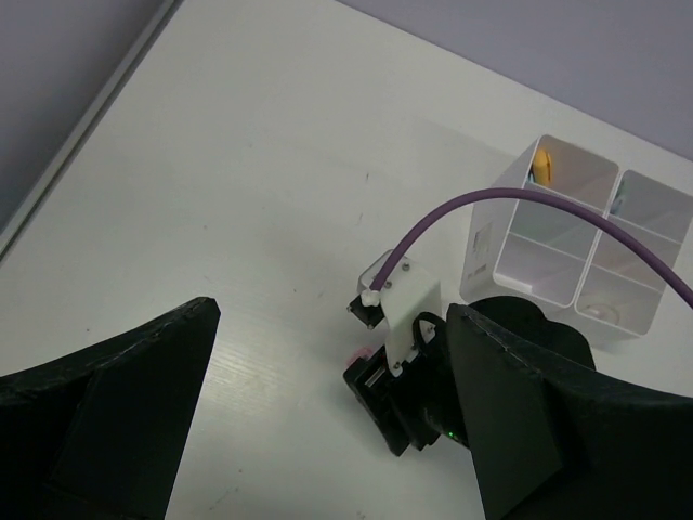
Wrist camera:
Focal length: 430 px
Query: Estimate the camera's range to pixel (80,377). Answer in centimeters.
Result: Close to 8 cm.
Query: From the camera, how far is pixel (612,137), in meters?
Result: About 0.65 m from the camera.
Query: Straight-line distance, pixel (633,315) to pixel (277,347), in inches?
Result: Around 15 in.
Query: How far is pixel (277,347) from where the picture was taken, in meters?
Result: That's 0.42 m.
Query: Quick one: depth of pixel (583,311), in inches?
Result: 19 in from the camera.
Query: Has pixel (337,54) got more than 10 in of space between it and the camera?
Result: Yes
